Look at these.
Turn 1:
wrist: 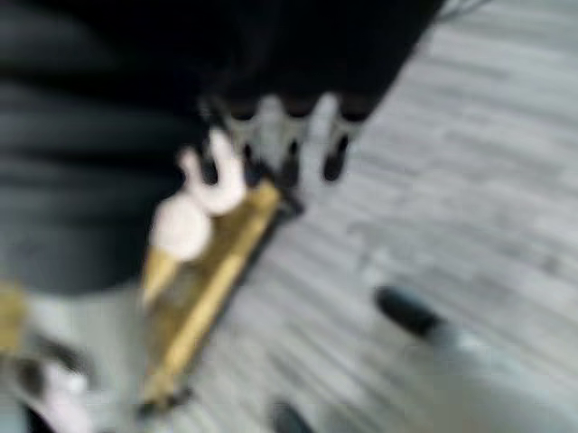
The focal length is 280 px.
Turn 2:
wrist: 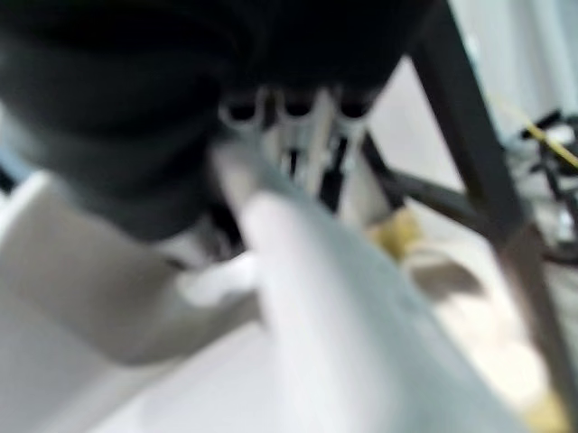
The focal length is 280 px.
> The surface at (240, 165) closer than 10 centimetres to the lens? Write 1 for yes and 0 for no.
1
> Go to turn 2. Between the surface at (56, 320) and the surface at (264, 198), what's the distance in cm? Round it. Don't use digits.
fifteen centimetres
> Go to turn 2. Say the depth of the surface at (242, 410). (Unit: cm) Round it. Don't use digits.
twelve centimetres
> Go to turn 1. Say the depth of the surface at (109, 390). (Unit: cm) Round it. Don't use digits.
twenty-five centimetres
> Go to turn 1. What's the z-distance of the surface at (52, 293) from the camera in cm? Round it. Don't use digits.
thirteen centimetres
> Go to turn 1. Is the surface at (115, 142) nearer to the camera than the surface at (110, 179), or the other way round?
the surface at (115, 142)
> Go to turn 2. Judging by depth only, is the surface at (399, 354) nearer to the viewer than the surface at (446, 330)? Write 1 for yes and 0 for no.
1
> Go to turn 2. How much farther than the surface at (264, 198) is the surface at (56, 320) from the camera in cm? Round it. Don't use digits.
nine centimetres
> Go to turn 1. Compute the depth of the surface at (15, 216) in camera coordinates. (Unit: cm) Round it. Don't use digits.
ten centimetres
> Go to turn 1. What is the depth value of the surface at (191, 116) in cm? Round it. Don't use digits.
seven centimetres
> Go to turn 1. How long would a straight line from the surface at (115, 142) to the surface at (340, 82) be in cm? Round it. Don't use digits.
six centimetres
